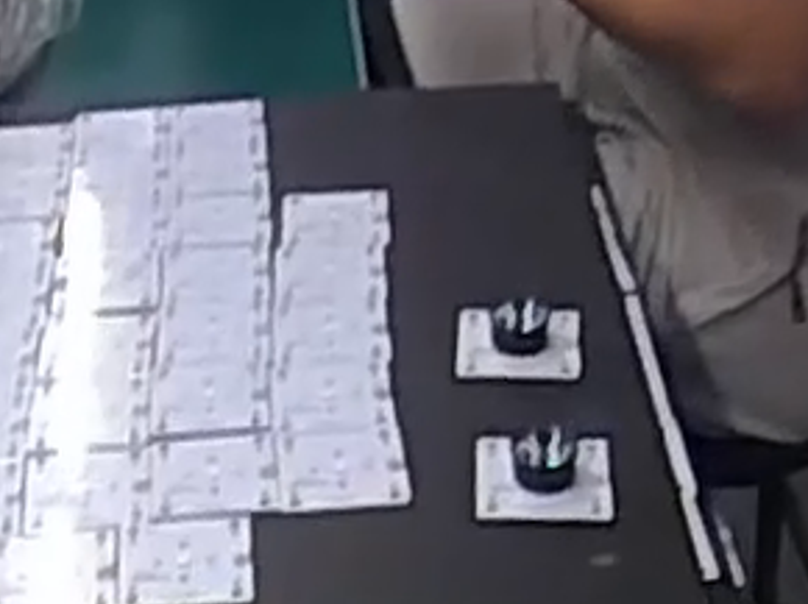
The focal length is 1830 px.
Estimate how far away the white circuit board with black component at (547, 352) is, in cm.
68.0
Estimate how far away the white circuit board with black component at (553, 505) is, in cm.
62.0
